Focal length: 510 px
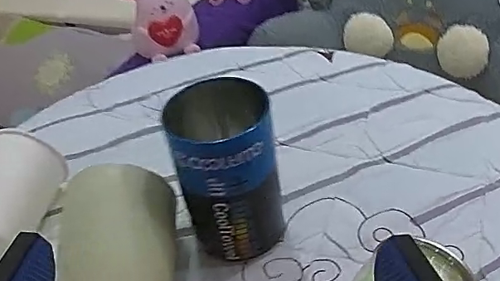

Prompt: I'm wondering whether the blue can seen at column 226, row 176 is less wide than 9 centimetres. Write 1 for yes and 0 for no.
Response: 1

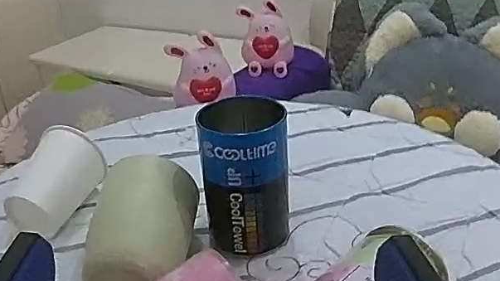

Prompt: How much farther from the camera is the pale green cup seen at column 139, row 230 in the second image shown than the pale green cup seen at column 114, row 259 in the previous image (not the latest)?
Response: 5 centimetres.

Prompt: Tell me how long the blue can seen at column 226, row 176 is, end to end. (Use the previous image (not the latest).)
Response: Approx. 12 centimetres.

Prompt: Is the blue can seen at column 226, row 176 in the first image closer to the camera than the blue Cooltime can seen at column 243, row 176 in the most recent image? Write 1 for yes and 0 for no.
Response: 1

